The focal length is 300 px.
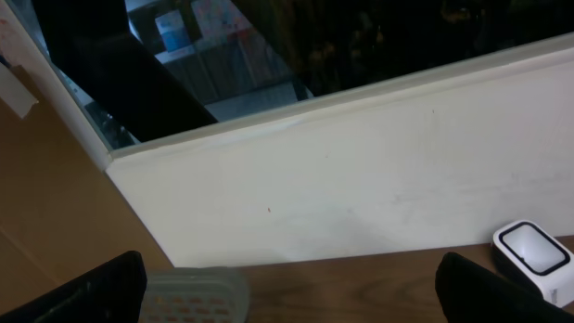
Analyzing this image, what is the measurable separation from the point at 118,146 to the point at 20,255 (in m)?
0.284

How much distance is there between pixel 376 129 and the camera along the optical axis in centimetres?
53.9

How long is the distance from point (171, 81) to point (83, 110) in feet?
0.730

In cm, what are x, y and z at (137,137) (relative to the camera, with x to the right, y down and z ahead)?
(-34.2, -5.4, 68.8)

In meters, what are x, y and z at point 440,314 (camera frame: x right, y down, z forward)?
(0.276, 0.274, 0.533)

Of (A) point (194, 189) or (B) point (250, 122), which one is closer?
(B) point (250, 122)

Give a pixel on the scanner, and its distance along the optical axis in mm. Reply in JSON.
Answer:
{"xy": [536, 254], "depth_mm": 493}

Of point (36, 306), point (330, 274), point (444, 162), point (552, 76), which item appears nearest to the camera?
point (36, 306)

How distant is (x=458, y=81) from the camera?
0.476 metres

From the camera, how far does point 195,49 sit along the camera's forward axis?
56.5cm

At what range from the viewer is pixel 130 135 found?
0.689 meters

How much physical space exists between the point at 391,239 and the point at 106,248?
627 millimetres

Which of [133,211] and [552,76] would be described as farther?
[133,211]

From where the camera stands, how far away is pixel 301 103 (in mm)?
576

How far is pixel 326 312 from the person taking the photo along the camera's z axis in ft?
1.981

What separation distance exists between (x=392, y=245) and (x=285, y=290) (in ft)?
0.860

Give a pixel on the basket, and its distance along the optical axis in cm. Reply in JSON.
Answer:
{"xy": [195, 296], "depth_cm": 40.5}

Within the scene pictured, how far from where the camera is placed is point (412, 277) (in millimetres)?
609

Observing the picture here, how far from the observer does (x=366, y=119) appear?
21.01 inches
